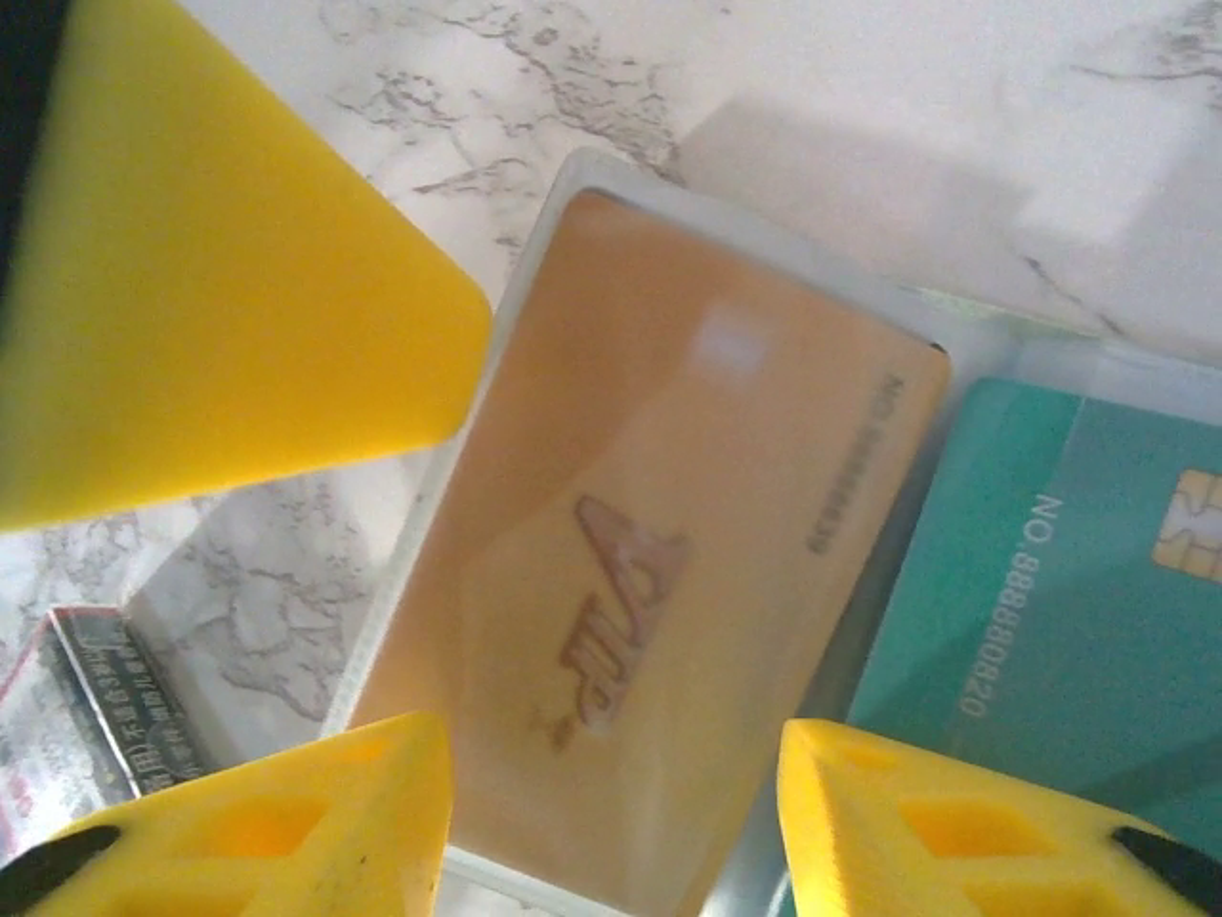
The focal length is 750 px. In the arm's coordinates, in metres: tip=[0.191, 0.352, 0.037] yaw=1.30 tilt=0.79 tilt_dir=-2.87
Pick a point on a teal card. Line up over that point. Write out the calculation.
Teal card: pixel (1070, 612)
Where the gripper would land: (615, 754)
Gap right in the picture ~ 0.051 m
Gap up in the picture ~ 0.016 m
Picture right, in the arm's axes = (cos(yaw), sin(yaw)) = (cos(1.30), sin(1.30)) = (0.267, 0.964)
Picture up, in the arm's axes = (-sin(yaw), cos(yaw)) = (-0.964, 0.267)
Move = gap right * picture right + gap up * picture up = 0.051 * (0.267, 0.964) + 0.016 * (-0.964, 0.267) = (-0.002, 0.053) m
New position = tip + move = (0.191, 0.352) + (-0.002, 0.053) = (0.189, 0.405) m
Length of the move = sqrt((-0.002)**2 + 0.053**2) = 0.053 m
Lined up already (within 0.02 m)? 0.053 >= 0.02, so no
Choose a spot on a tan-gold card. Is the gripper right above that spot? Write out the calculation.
Tan-gold card: pixel (650, 631)
Where the gripper would land: (615, 754)
Gap right in the picture ~ 0.007 m
Gap up in the picture ~ 0.015 m
Picture right, in the arm's axes = (cos(yaw), sin(yaw)) = (cos(1.30), sin(1.30)) = (0.267, 0.964)
Picture up, in the arm's axes = (-sin(yaw), cos(yaw)) = (-0.964, 0.267)
Move = gap right * picture right + gap up * picture up = 0.007 * (0.267, 0.964) + 0.015 * (-0.964, 0.267) = (-0.013, 0.011) m
New position = tip + move = (0.191, 0.352) + (-0.013, 0.011) = (0.178, 0.363) m
Length of the move = sqrt((-0.013)**2 + 0.011**2) = 0.017 m
Lined up (within 0.02 m)? 0.017 < 0.02, so yes
